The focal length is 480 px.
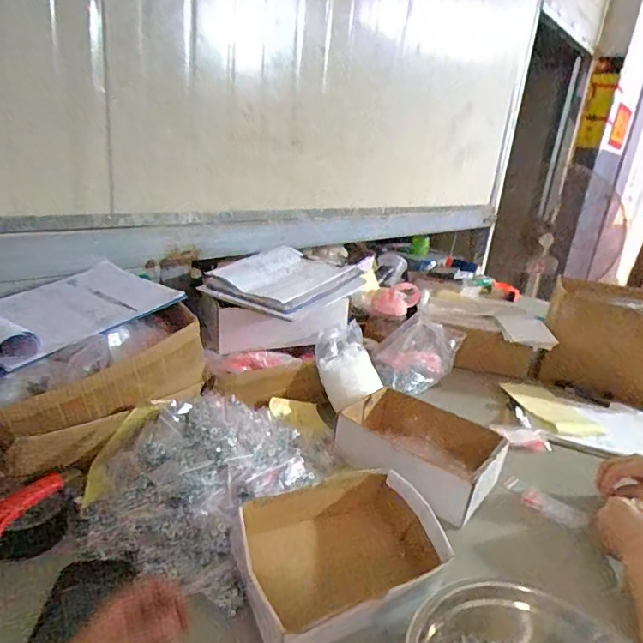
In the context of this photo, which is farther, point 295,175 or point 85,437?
point 295,175

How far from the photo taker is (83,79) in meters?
0.868

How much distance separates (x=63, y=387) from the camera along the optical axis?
662 mm

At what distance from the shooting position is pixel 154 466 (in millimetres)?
672

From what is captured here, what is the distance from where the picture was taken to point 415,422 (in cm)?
98.2

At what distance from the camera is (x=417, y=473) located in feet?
2.591

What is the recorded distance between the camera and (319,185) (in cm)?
156.7

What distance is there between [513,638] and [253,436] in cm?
42.5

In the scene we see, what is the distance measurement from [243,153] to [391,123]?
0.534 meters

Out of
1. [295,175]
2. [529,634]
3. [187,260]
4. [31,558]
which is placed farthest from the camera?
[295,175]

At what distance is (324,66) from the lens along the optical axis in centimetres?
131.2

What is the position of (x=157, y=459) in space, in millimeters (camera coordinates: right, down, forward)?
(-233, 195, 679)

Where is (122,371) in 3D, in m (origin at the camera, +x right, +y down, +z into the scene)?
(-0.295, 0.074, 0.710)

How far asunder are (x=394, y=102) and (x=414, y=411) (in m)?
1.018

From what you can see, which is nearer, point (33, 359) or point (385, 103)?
point (33, 359)

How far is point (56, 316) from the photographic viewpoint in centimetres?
77.6

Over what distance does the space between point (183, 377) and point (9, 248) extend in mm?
364

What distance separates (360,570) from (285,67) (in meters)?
1.169

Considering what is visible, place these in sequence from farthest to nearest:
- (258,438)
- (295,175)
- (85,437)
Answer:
1. (295,175)
2. (258,438)
3. (85,437)

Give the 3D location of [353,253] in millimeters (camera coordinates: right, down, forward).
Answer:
(126, -267, 1874)

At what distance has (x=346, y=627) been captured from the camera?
51.9 cm

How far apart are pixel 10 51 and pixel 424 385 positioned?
978mm
